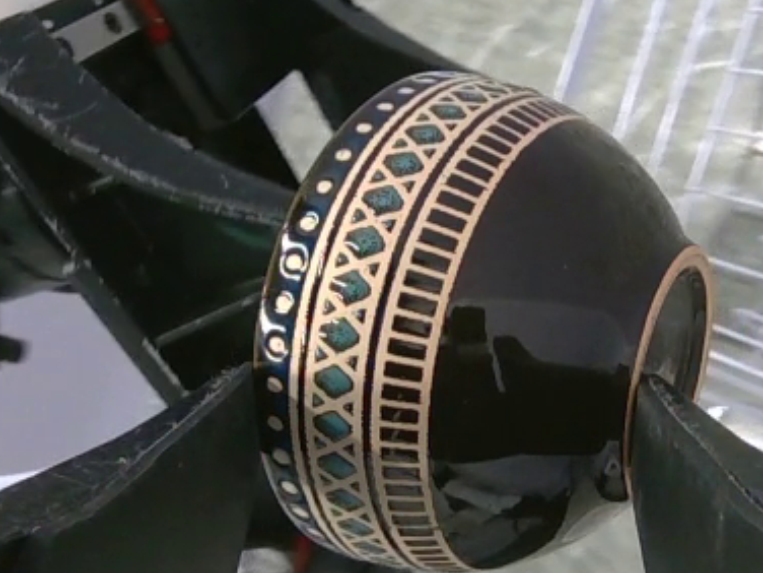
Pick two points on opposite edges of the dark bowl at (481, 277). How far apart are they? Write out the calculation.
Physical size ≈ 9.4 cm
Edge pixels: (416, 568), (547, 100)
Size in the image = √((547 - 416)² + (568 - 100)²) = 486 px
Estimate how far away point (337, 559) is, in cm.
57.5
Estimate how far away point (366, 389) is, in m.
0.133
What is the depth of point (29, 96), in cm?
16.2
